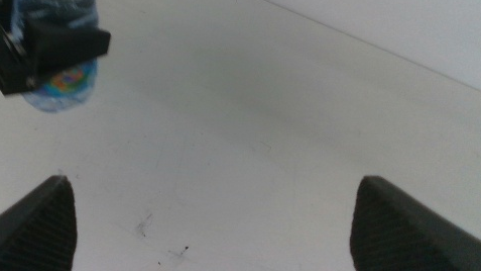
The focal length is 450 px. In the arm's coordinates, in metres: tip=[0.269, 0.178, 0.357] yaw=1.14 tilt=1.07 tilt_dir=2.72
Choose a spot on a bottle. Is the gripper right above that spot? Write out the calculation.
Bottle: at (61, 18)
Where the gripper would land: below the picture
Gap right in the picture ≈ -0.100 m
Gap up in the picture ≈ 0.197 m
Picture right, in the arm's axes = (cos(yaw), sin(yaw)) = (cos(1.14), sin(1.14)) = (0.418, 0.909)
Picture up, in the arm's axes = (-sin(yaw), cos(yaw)) = (-0.909, 0.418)
Move = gap right · picture right + gap up · picture up = -0.100 · (0.418, 0.909) + 0.197 · (-0.909, 0.418) = (-0.221, -0.009) m
Target = tip + move = (0.269, 0.178) + (-0.221, -0.009) = (0.048, 0.169) m
Distance to move = √((-0.221)² + (-0.009)²) = 0.221 m
Lined up (within 0.02 m)? 0.221 ≥ 0.02, so no
